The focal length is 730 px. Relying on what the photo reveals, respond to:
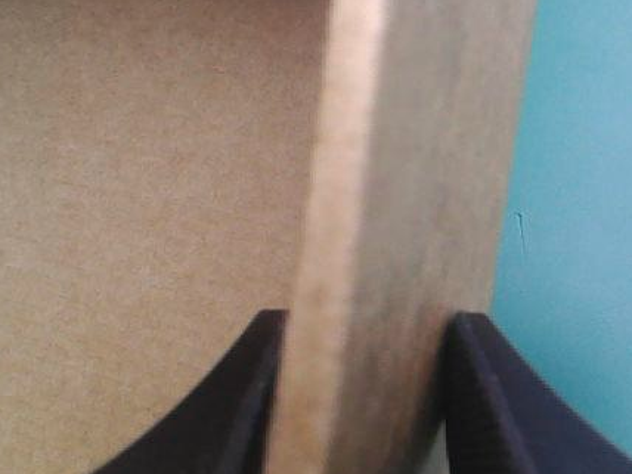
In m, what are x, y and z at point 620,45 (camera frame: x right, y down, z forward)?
(0.161, -0.101, 0.371)

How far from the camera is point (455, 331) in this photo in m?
0.111

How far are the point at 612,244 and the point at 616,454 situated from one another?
28.4cm

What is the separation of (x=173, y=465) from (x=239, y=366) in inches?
0.90

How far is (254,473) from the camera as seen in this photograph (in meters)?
0.088

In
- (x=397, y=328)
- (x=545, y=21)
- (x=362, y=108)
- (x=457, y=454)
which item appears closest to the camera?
(x=362, y=108)

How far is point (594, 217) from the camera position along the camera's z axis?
1.145ft

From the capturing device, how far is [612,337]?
1.080 feet

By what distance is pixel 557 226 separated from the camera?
354mm

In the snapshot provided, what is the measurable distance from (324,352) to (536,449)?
0.089ft

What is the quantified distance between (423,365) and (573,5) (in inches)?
13.51

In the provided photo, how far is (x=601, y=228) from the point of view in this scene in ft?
1.134

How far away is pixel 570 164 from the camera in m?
0.362

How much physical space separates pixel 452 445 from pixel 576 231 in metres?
0.260

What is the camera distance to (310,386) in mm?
74

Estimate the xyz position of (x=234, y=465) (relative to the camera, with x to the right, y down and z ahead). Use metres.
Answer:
(-0.008, 0.023, 0.079)

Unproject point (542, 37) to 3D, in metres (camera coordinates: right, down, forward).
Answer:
(0.126, -0.110, 0.391)

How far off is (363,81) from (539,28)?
1.181 ft

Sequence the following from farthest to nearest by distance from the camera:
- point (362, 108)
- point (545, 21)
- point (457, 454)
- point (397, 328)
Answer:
point (545, 21), point (457, 454), point (397, 328), point (362, 108)

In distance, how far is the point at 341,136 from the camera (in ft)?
0.229

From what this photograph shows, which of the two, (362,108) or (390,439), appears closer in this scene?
(362,108)
